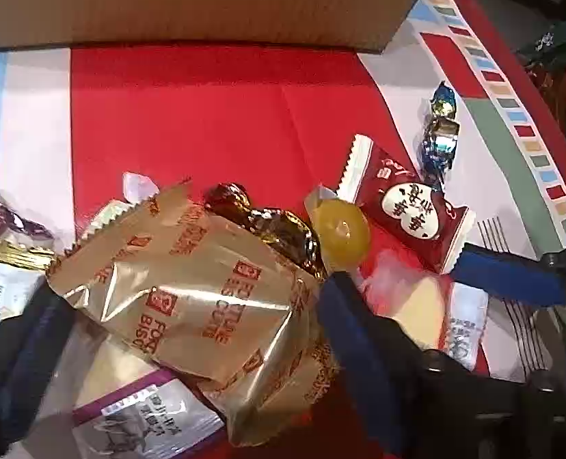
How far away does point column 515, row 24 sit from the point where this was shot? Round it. 223 centimetres
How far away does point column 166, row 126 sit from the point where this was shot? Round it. 16 centimetres
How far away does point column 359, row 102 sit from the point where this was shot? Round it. 21 centimetres
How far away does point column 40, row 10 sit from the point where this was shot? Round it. 13 centimetres
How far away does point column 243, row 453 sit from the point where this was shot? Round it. 12 centimetres
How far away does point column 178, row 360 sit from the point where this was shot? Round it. 10 centimetres
